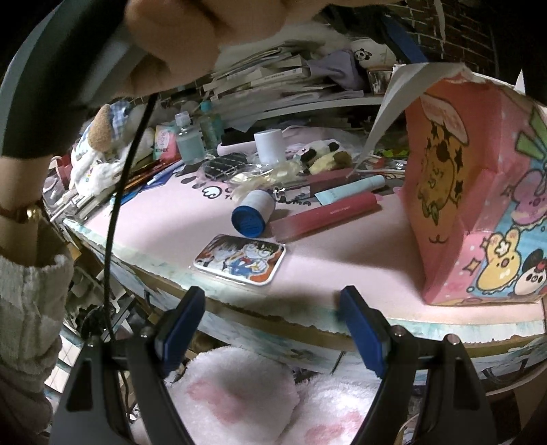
From where the camera is, is the pink table @ <164, 233> the more distant one compared to the surface at <405, 343>?
[A] Yes
[B] No

A

Need to know the nearer one: the surface at <305, 335> or the surface at <253, 161>.
[A] the surface at <305, 335>
[B] the surface at <253, 161>

A

Tell me if the surface at <312, 288> is farther away than the surface at <157, 247>.
[A] Yes
[B] No

B

Determine the distance from the surface at <312, 288> to the pink table @ <164, 233>.
[A] 10.0 centimeters
[B] 17.3 centimeters
[C] 29.9 centimeters

B

